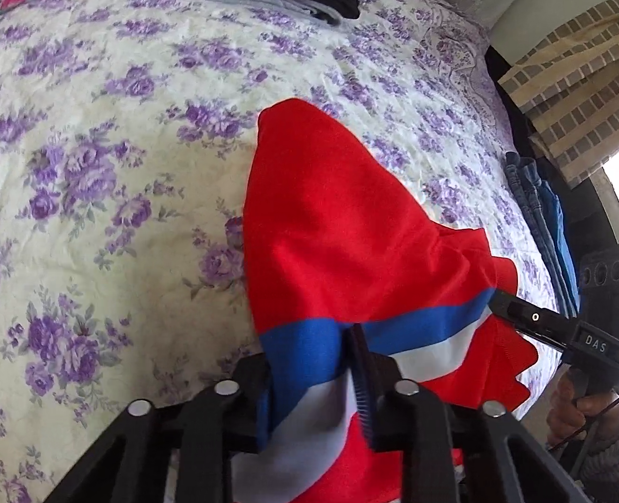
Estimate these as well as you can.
Between the spot at pixel [524, 376] and the spot at pixel [560, 279], the one that lies farther from the camera is the spot at pixel [560, 279].
Between the spot at pixel [353, 303] and the spot at pixel [498, 139], the one that lies farther from the camera is the spot at pixel [498, 139].
Between the spot at pixel [518, 328] and the spot at pixel [129, 343], the one that lies farther from the camera is the spot at pixel [518, 328].
From the viewpoint of this photo, the spot at pixel [442, 327] is 137 mm away.
distance from the spot at pixel [442, 327] to the spot at pixel [129, 343] is roughly 153 mm
Between the spot at pixel [498, 139] and the spot at pixel [560, 279], the distance is 349 mm.
